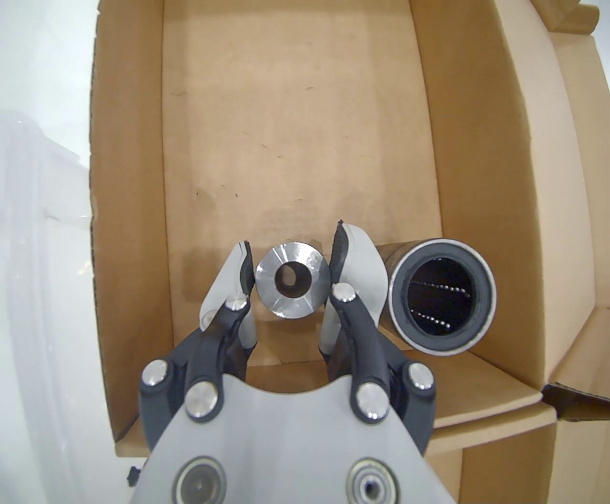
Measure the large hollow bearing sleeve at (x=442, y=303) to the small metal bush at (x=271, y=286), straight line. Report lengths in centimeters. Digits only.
8.9
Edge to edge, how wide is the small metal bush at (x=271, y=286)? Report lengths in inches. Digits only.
1.4
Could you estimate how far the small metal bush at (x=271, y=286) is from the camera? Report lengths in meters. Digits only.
0.110
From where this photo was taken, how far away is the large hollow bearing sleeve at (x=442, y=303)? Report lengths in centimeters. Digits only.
11.5
